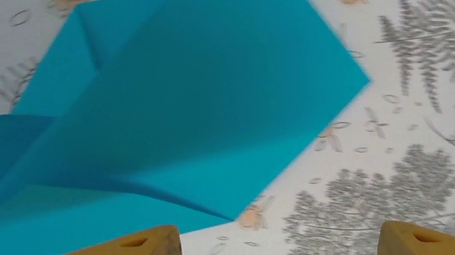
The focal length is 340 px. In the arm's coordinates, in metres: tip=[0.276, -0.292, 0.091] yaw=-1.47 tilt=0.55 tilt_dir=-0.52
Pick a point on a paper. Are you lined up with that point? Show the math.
Paper: at (184, 91)
Going straight down, the gripper lands at: (228, 187)
Offset right in the picture ≈ -0.022 m
Offset up in the picture ≈ 0.043 m
Picture right, in the arm's axes = (cos(yaw), sin(yaw)) = (cos(-1.47), sin(-1.47)) = (0.101, -0.995)
Picture up, in the arm's axes = (-sin(yaw), cos(yaw)) = (0.995, 0.101)
Move = offset right × picture right + offset up × picture up = -0.022 × (0.101, -0.995) + 0.043 × (0.995, 0.101) = (0.041, 0.026) m
New position = tip + move = (0.276, -0.292) + (0.041, 0.026) = (0.317, -0.266) m
Length of the move = √(0.041² + 0.026²) = 0.049 m
Lined up (within 0.02 m)? 0.049 ≥ 0.02, so no
